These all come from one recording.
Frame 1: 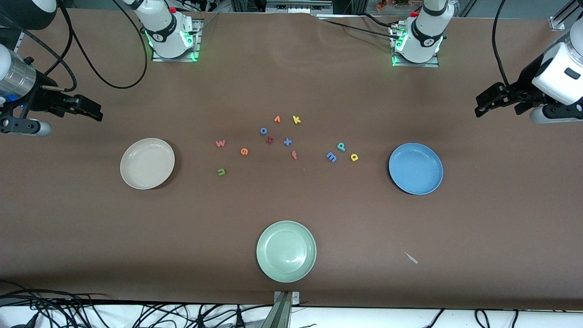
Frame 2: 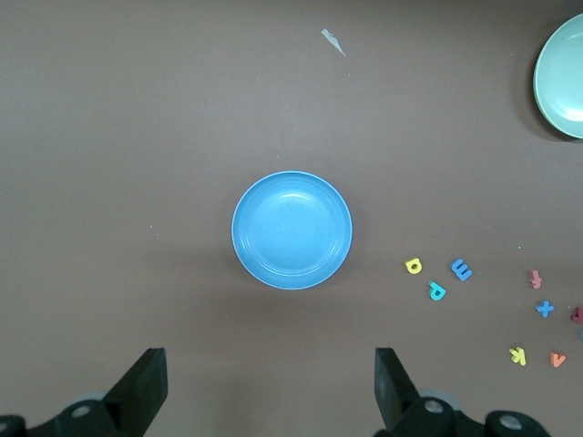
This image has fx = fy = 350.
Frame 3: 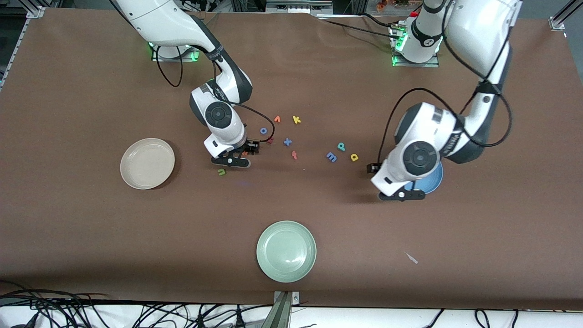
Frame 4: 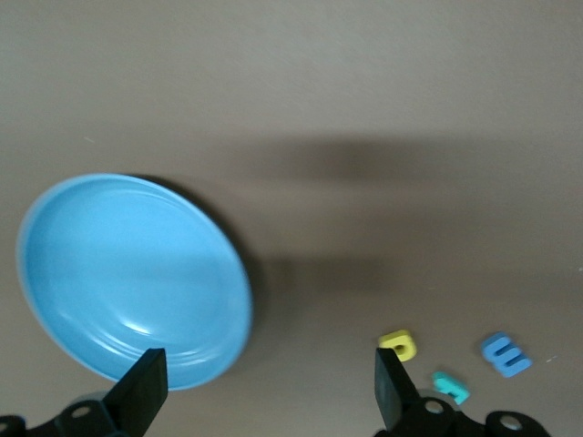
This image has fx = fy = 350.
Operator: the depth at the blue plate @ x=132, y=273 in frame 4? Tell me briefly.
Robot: Roughly 305mm from the viewpoint.
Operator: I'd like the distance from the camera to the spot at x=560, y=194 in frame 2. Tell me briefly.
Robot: About 605mm.
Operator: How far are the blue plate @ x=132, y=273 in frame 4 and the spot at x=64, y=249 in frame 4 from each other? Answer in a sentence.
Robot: It's about 62mm.
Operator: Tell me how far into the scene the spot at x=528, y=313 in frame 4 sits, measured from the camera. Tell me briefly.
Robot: Maybe 273mm.
